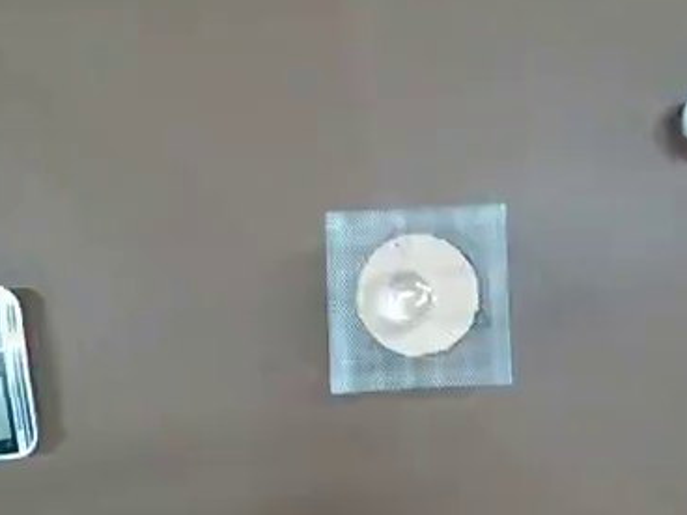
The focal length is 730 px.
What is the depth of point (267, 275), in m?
0.630
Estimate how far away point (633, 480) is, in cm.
62.3
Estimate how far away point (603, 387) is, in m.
0.621
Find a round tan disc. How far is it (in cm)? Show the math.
Pixel: (417, 286)
Opposite edges: (374, 252), (460, 338)
Size in the image = √((460 − 374)² + (338 − 252)²) = 122 px
Physical size ≈ 8.3 cm
Depth = focal length × physical size ÷ size in the image = 730 × 8.3 ÷ 122 = 49.7 cm
